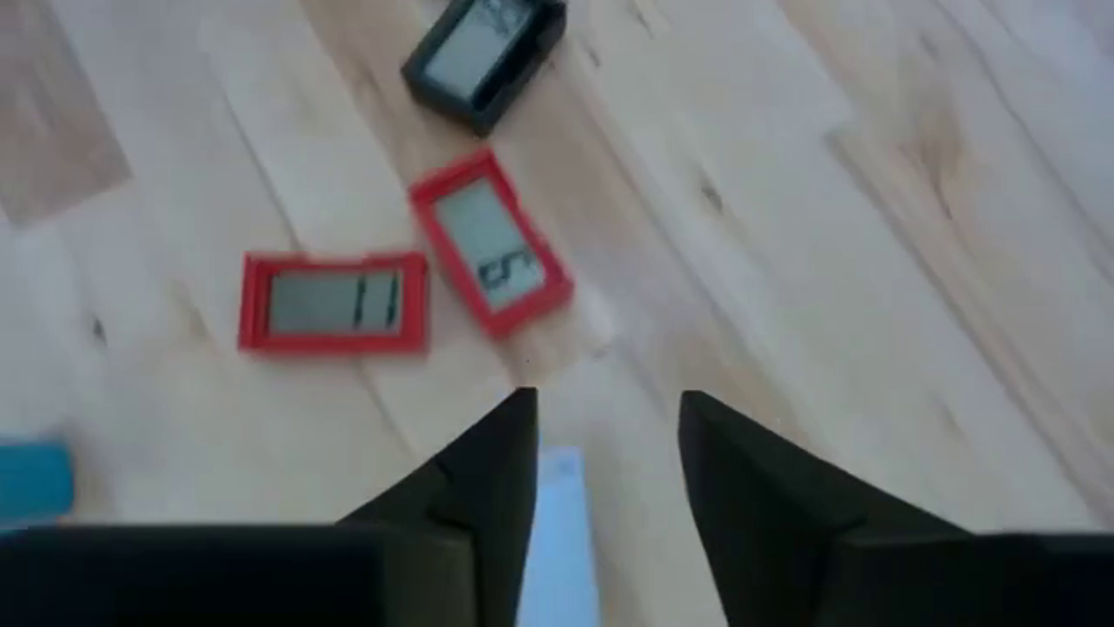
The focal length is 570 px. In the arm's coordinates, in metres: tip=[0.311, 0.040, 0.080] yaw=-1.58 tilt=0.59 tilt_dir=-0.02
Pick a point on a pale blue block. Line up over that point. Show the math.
Pale blue block: pixel (557, 505)
Going straight down, the gripper lands at: (585, 432)
Gap right in the image ≈ -0.010 m
Gap up in the image ≈ -0.023 m
Image right, in the arm's axes = (cos(yaw), sin(yaw)) = (cos(-1.58), sin(-1.58)) = (-0.009, -1.000)
Image up, in the arm's axes = (-sin(yaw), cos(yaw)) = (1.000, -0.009)
Move = gap right × image right + gap up × image up = -0.010 × (-0.009, -1.000) + (-0.023) × (1.000, -0.009) = (-0.023, 0.010) m
Target = tip + move = (0.311, 0.040) + (-0.023, 0.010) = (0.288, 0.050) m
Length of the move = √((-0.023)² + 0.010²) = 0.025 m
Lined up to begin with (within 0.02 m)? 0.025 ≥ 0.02, so no
